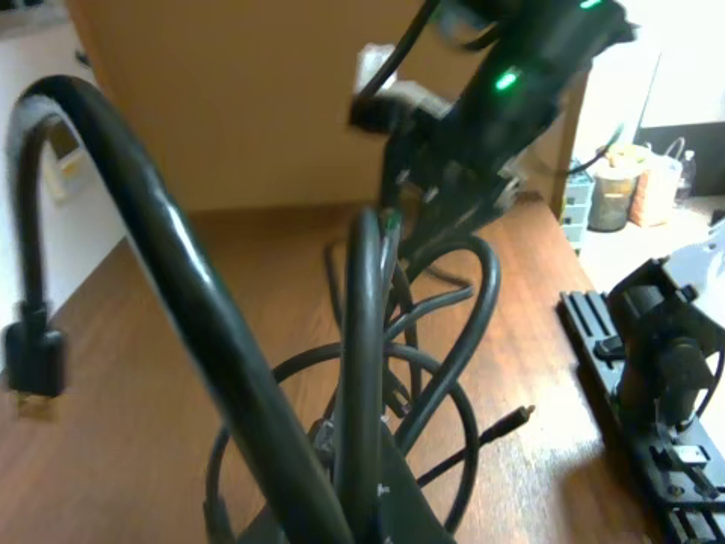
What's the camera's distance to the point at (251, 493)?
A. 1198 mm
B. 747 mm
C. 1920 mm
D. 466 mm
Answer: D
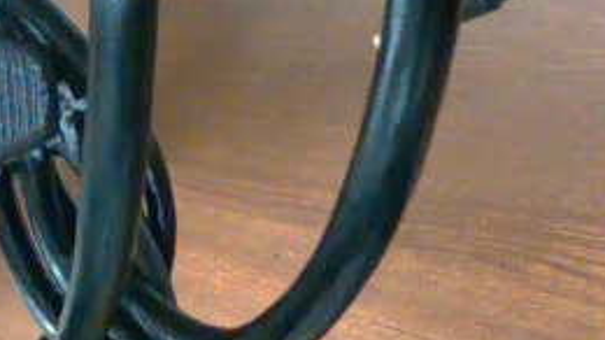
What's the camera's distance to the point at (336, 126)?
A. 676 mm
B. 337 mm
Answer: A
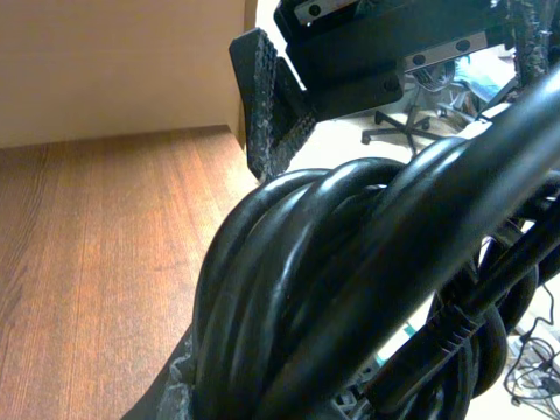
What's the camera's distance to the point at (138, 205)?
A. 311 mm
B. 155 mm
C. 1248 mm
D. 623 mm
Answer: D
